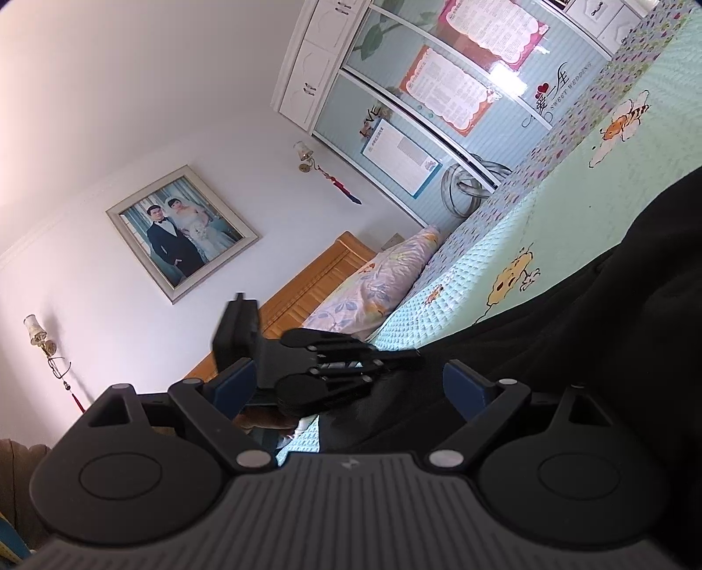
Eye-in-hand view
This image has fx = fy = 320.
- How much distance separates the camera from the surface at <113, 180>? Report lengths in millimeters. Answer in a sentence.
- The camera sees the surface at <113, 180> at a depth of 1872 millimeters.
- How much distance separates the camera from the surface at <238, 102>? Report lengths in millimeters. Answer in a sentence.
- The camera sees the surface at <238, 102> at a depth of 2524 millimeters.
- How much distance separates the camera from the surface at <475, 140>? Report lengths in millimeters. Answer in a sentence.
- The camera sees the surface at <475, 140> at a depth of 2118 millimeters.
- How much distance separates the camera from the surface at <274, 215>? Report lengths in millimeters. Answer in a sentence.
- The camera sees the surface at <274, 215> at a depth of 2319 millimeters.
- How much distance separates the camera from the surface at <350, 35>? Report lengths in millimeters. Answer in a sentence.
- The camera sees the surface at <350, 35> at a depth of 2039 millimeters.
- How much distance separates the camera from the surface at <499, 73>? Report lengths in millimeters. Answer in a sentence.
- The camera sees the surface at <499, 73> at a depth of 1682 millimeters.
